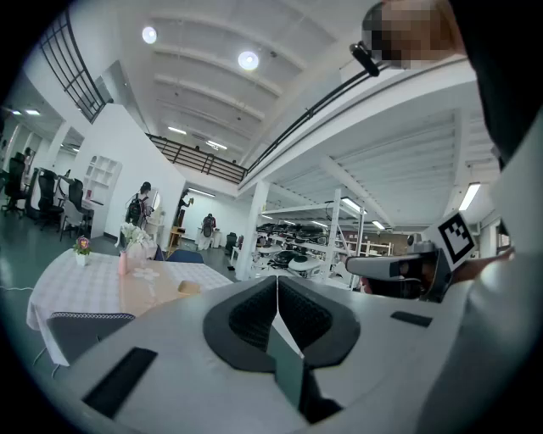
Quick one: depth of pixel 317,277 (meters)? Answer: approximately 1.437 meters
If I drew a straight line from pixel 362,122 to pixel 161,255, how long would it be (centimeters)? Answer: approximately 239.8 centimeters
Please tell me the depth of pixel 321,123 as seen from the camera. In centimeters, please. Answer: approximately 145.9 centimeters
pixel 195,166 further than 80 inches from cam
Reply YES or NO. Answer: YES
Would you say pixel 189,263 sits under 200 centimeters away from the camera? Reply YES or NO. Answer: YES
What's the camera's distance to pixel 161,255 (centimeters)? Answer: approximately 89.3 centimeters
